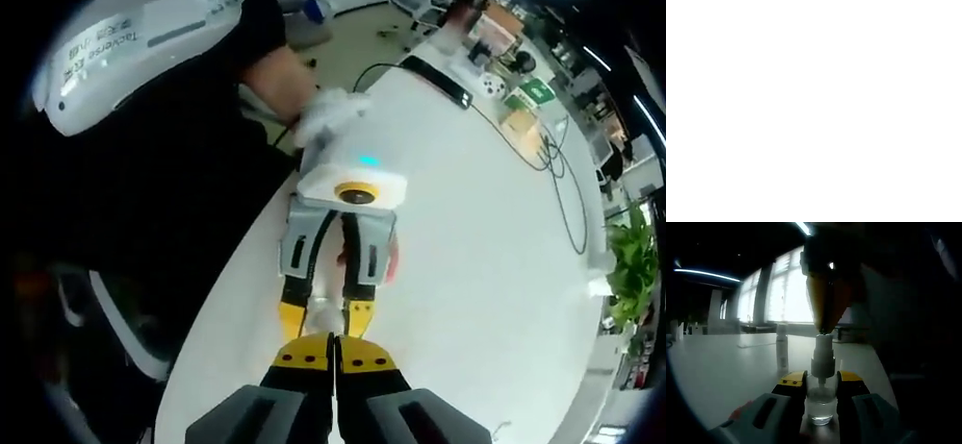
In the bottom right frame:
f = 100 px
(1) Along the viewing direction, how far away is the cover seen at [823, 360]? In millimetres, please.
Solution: 81 millimetres.
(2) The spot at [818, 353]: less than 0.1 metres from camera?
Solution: Yes.
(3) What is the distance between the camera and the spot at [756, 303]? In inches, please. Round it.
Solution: 91 inches.
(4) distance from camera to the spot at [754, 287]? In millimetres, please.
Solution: 2518 millimetres.
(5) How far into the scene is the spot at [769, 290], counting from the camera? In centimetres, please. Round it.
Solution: 213 centimetres.
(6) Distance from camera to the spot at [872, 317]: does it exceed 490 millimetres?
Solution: Yes.
